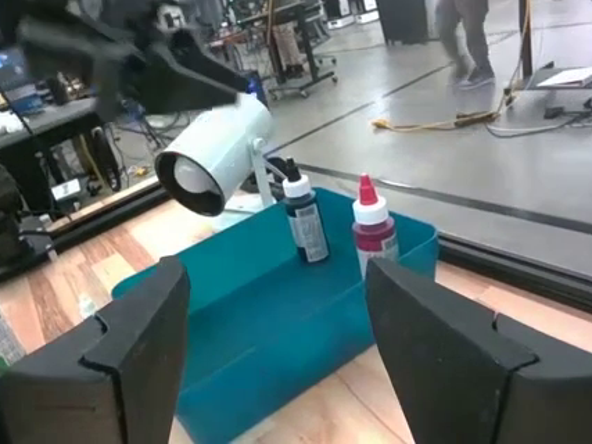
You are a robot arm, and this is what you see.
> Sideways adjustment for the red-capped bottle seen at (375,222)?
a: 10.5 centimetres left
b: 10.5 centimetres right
b
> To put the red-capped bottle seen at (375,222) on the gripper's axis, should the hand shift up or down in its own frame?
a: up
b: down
b
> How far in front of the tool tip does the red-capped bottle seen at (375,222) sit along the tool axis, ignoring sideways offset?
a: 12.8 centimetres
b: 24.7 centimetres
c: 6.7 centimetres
b
